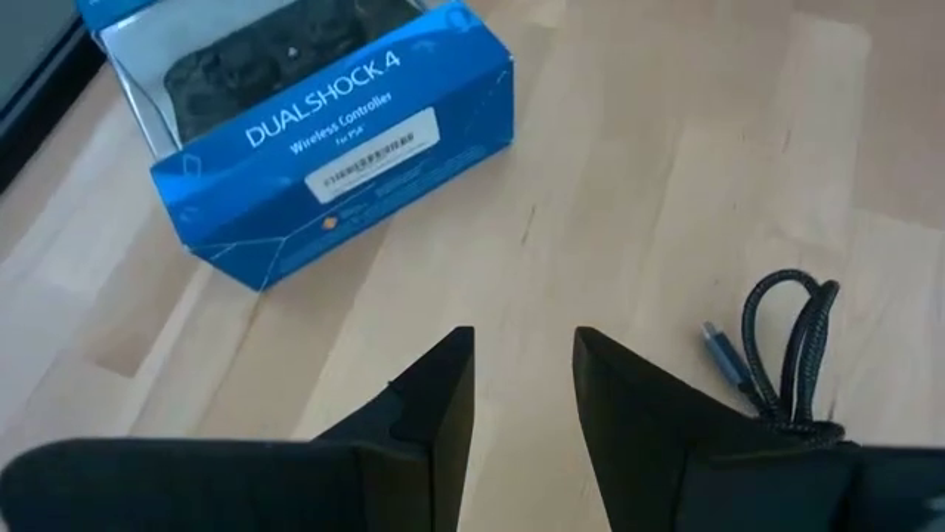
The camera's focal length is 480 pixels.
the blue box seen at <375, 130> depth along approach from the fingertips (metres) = 0.127
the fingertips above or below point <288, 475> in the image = above
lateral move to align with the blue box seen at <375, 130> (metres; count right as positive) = -0.056
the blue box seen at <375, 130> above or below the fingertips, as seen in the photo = above
